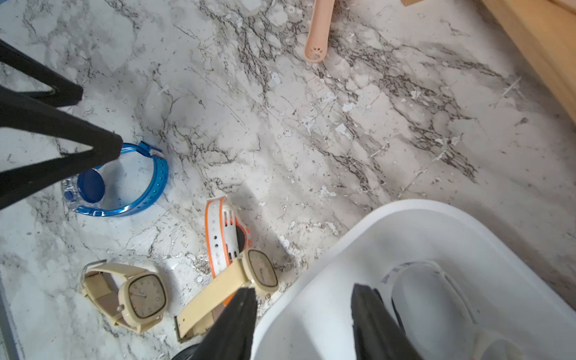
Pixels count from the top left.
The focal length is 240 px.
the orange-and-white watch at (218, 228) depth = 17.5 cm.
the point at (210, 49) camera depth = 26.5 cm.
the cream watch at (143, 295) distance from viewpoint = 18.8 cm.
the white storage box at (433, 210) depth = 13.5 cm.
the white watch at (433, 297) depth (from camera) = 17.4 cm.
nearer the camera, the point at (353, 191) or the point at (488, 282) = The point at (488, 282).
the cream watch at (143, 295) to the orange-and-white watch at (218, 228) straight line = 7.8 cm.
